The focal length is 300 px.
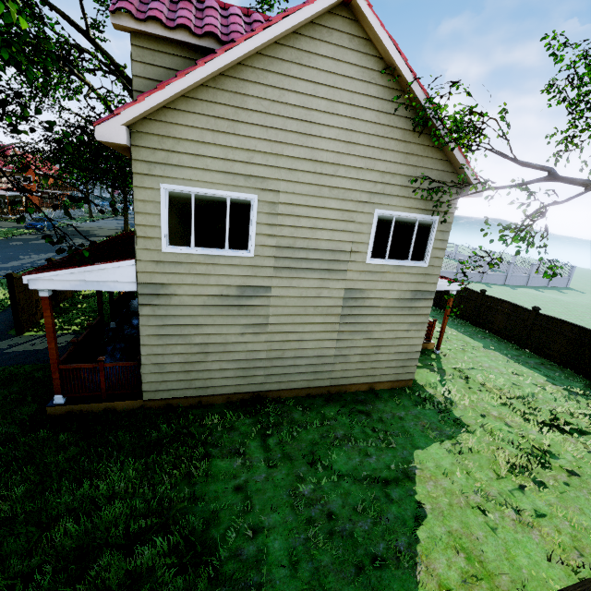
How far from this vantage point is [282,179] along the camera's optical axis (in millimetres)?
6676

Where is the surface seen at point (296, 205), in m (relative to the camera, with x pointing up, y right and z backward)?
(2.11, 0.03, -6.94)

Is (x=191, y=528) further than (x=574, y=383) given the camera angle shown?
No

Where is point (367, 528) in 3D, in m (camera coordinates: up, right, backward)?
(-4.09, 1.27, -5.18)

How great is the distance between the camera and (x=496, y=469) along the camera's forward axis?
6.77 meters

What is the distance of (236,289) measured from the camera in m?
7.14

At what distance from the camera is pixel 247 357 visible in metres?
7.76

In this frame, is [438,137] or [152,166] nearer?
[152,166]

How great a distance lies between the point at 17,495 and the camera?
195 inches

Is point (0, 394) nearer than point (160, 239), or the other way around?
point (160, 239)

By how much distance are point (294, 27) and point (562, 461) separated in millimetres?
11452

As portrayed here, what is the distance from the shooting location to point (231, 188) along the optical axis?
253 inches

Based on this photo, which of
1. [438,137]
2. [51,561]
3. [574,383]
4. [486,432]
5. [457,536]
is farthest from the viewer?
[574,383]

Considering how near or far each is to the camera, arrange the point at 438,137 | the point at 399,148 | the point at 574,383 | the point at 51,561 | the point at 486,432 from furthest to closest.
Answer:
the point at 574,383 → the point at 486,432 → the point at 399,148 → the point at 438,137 → the point at 51,561

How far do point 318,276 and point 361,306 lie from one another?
163 centimetres

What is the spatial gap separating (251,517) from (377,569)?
7.03 feet

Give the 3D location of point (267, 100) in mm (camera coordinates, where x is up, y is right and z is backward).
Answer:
(4040, -583, -6113)

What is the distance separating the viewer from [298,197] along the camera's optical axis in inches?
271

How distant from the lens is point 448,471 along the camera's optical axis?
21.5 ft

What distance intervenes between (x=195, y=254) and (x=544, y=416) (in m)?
11.0

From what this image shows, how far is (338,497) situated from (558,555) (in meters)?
3.79

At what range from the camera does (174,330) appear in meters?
7.01

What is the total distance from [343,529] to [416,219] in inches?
283
